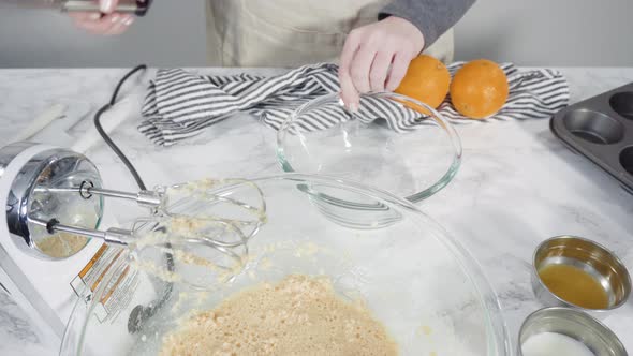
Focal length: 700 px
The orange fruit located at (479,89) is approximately 2.9 in in width.
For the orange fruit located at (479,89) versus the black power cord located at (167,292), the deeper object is the orange fruit.
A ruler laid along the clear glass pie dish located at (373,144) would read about 8.8 in.
